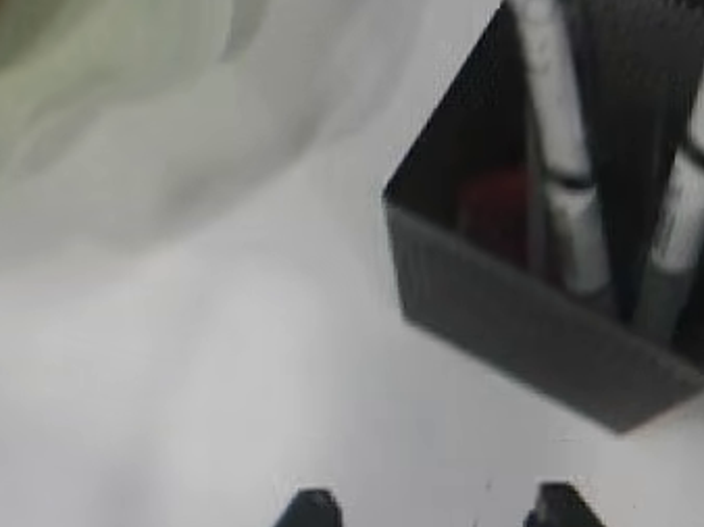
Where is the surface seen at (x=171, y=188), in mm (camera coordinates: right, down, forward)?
(-53, -22, 310)

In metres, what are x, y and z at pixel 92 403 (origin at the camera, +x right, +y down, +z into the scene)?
(-0.072, 0.039, 0.293)

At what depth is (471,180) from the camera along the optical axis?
266mm

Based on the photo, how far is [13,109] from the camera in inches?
12.47

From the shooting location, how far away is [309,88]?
1.035 feet

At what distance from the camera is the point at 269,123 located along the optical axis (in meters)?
0.313

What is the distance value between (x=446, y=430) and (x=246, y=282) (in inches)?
2.83

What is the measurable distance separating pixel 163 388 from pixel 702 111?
167mm

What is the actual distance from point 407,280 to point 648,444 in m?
0.092

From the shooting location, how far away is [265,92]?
0.316 m

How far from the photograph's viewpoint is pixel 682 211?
0.715 ft

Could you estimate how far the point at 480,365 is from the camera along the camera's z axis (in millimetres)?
287

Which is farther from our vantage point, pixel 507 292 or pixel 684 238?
pixel 684 238

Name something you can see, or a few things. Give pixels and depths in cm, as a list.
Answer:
- pen holder (632, 248): 26.3 cm

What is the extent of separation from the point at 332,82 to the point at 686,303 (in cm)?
13.0

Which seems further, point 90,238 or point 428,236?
point 90,238

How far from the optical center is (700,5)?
0.201 m

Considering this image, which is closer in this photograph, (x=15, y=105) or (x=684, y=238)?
(x=684, y=238)
